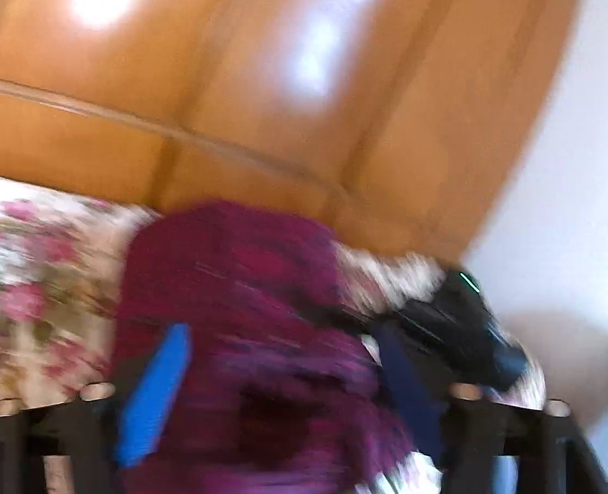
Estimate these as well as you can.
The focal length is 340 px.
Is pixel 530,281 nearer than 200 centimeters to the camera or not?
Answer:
Yes.
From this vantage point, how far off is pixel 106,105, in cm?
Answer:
Somewhere near 42.4 centimeters.
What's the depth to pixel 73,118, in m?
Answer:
Roughly 0.407 meters.
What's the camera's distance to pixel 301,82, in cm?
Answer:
Close to 55.8 centimeters.
